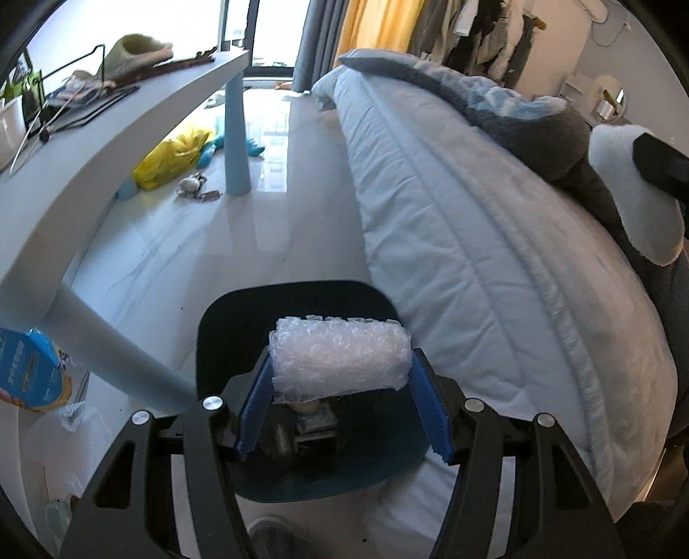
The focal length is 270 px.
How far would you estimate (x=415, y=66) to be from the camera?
0.399 m

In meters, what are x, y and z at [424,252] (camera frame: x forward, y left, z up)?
(0.276, -0.088, 0.036)

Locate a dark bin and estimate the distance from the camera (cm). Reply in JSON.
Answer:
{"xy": [241, 327], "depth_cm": 29.1}

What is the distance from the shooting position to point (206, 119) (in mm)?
1071

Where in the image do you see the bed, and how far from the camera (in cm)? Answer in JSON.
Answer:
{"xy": [495, 267], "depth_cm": 19.6}

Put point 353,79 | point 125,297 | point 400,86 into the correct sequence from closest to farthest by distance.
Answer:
point 400,86
point 125,297
point 353,79

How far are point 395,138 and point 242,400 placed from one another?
439mm

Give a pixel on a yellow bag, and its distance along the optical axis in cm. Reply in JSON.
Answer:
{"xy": [172, 159], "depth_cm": 70.8}

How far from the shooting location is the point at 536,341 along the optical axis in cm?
15.2

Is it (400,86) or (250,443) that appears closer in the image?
(250,443)

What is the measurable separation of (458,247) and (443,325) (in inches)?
3.02

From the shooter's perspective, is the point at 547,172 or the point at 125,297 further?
the point at 125,297

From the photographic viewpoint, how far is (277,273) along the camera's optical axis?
626mm

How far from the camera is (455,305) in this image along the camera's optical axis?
22.5 cm

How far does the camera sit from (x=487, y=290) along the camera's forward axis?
0.200 m

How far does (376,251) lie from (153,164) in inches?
32.83

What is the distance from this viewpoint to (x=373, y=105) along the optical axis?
0.505m

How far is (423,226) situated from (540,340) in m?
0.181

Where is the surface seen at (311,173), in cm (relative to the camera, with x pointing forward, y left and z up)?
(89.2, 11.2, 40.7)

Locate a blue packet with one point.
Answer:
(30, 370)

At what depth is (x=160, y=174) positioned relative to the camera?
711 mm
